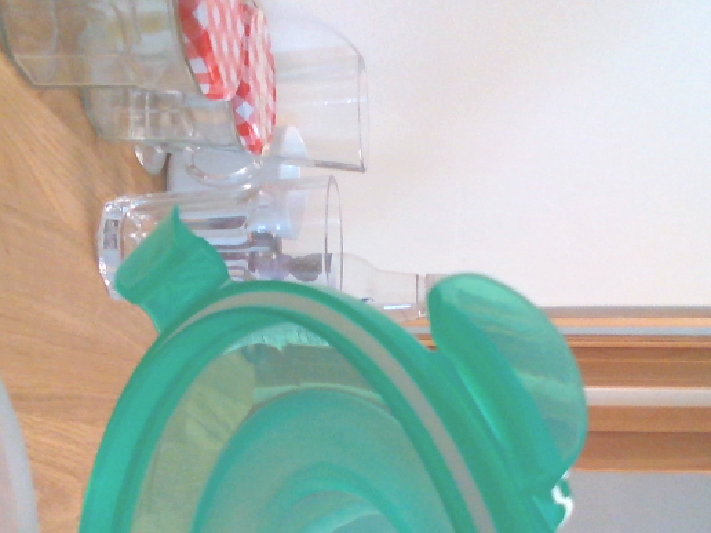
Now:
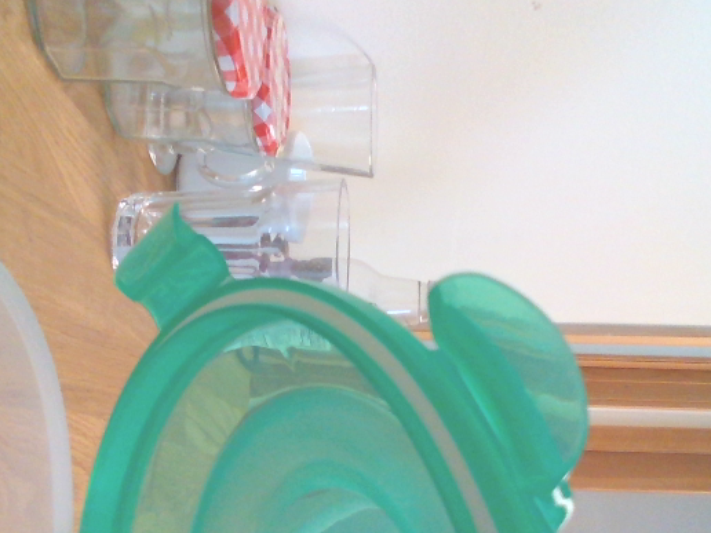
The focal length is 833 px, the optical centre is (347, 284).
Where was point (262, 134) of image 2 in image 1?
[245, 133]
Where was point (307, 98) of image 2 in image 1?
[295, 92]
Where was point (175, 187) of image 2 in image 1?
[166, 187]
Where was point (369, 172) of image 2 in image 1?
[361, 167]
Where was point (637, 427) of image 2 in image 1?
[651, 407]
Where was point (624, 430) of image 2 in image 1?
[639, 410]
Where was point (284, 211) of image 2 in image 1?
[275, 209]
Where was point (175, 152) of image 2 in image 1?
[164, 151]
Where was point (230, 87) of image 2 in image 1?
[205, 89]
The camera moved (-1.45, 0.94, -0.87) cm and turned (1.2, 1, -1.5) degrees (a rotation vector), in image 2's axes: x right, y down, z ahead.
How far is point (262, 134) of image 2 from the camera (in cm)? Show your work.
Same point in image 1: (245, 133)
Lens distortion: small
Without the rotation = (245, 133) rotated by (-1.2, -1, 1.5) degrees = (234, 148)
Shift in x = 234 - 262 = -28 px
Pixels from centre = 234 - 347 = -113 px
Depth = (focal length * move right - pixels from centre * move ahead) / shift = (833 * (-1.45) - (-113) * (-0.87)) / (-28) = (-1207.85 - 98.31) / (-28) = -1306.16 / (-28) = 46.6 cm
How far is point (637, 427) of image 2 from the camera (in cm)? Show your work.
Same point in image 1: (651, 407)
Lens distortion: small
Without the rotation = (651, 407) rotated by (-1.2, -1, 1.5) degrees = (632, 432)
Shift in x = 632 - 637 = -5 px, too small to triangulate
Estimated depth: about 189.2 cm
